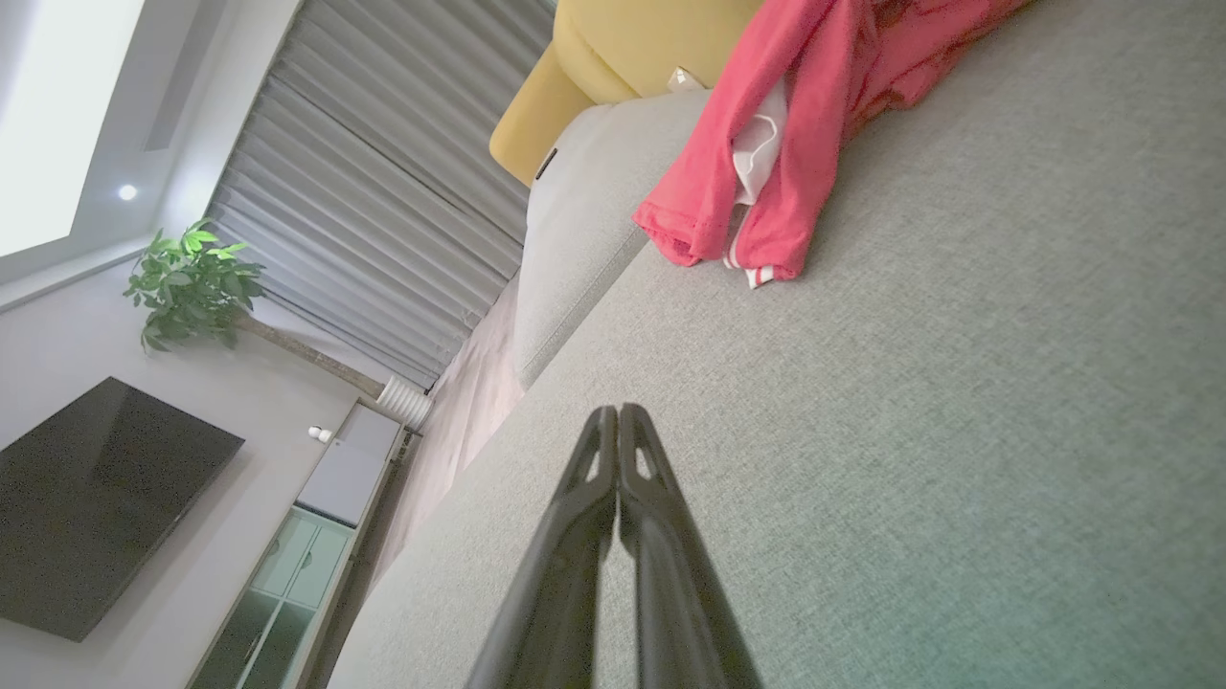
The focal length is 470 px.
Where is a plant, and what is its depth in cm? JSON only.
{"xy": [192, 286], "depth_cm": 281.1}
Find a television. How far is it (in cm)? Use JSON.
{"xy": [96, 497], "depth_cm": 189.6}
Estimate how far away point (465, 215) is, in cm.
368.9
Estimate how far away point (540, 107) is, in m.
2.59
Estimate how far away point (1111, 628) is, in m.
0.10
